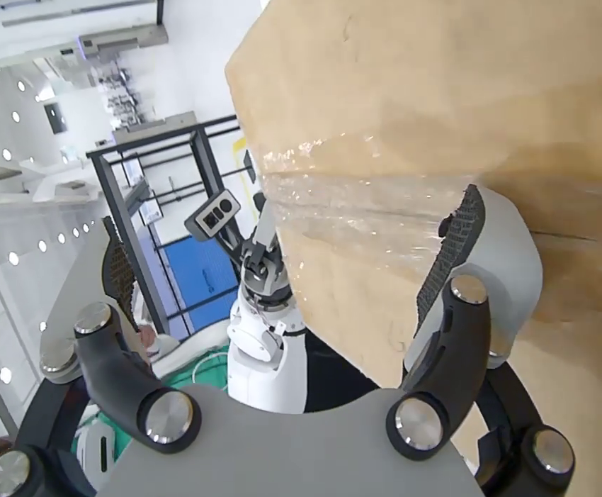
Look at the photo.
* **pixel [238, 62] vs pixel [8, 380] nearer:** pixel [238, 62]
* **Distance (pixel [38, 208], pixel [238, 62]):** 21.5 feet
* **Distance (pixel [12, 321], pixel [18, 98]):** 10.4 feet
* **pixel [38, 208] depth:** 17.3 feet
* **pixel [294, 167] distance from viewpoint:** 0.8 feet
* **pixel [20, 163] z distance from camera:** 16.0 feet
